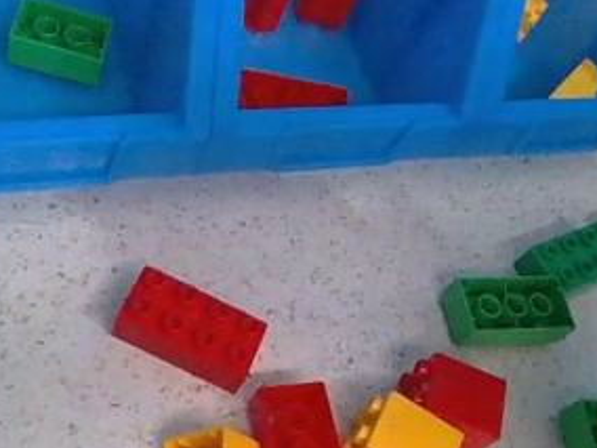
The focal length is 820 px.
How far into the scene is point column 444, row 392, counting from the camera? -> Roughly 37.7 centimetres.
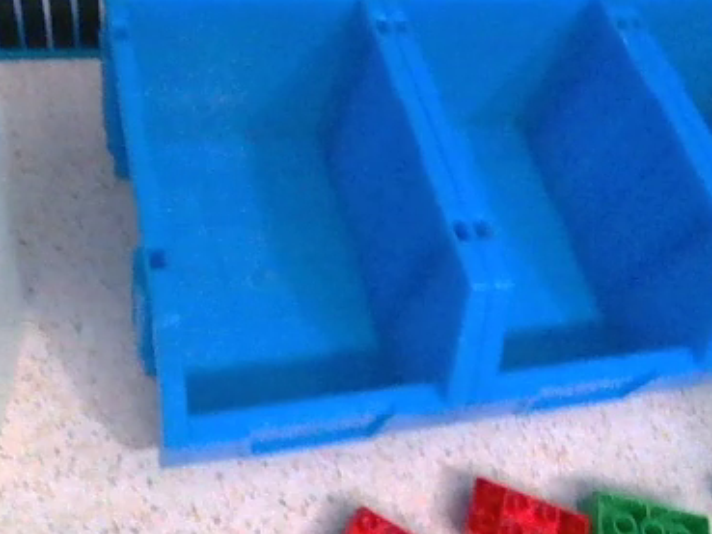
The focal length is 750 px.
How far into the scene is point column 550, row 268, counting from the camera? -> Roughly 50.5 centimetres.
